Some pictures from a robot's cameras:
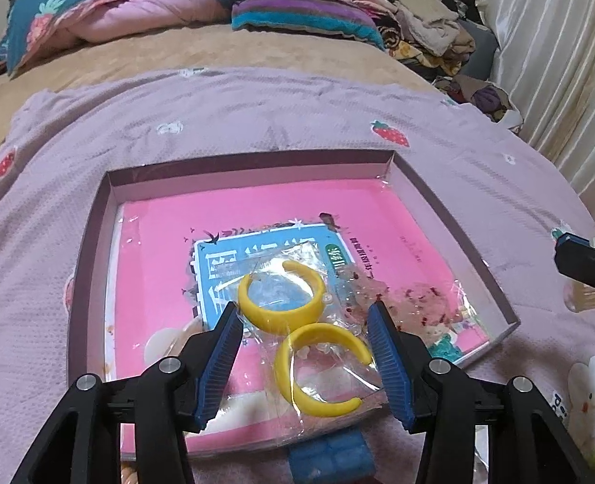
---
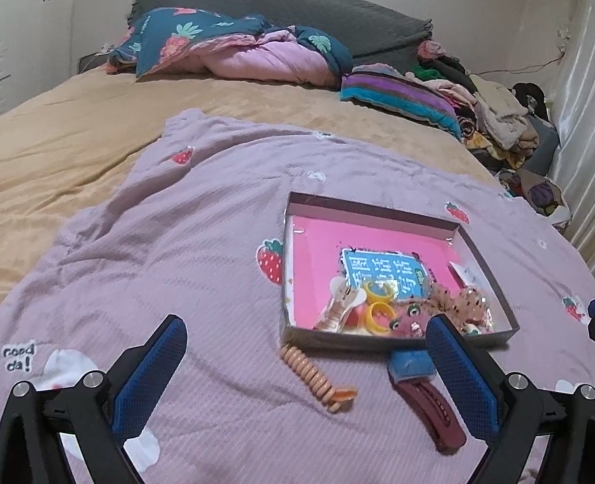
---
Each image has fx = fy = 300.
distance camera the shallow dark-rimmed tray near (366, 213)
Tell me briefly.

The camera is 17.5 inches from the shallow dark-rimmed tray near (366, 213).

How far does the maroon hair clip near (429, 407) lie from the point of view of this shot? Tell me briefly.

The depth is 8.9 inches.

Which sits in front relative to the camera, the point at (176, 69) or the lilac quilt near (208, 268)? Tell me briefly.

The lilac quilt near (208, 268) is the nearer one.

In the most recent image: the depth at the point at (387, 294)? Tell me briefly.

Maybe 13.3 inches.

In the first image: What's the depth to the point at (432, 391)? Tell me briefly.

Its depth is about 2.6 inches.

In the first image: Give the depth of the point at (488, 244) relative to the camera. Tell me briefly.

11.2 inches or so.

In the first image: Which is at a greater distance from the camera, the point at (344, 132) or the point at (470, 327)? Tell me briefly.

That would be the point at (344, 132).

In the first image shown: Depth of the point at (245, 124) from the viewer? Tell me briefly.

Maybe 14.0 inches.

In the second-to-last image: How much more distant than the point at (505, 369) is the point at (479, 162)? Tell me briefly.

Close to 8.7 inches.

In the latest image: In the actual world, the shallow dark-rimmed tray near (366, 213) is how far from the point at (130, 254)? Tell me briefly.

Looks like 13.3 inches.

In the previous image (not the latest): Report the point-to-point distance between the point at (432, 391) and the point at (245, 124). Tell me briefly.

About 14.2 inches.

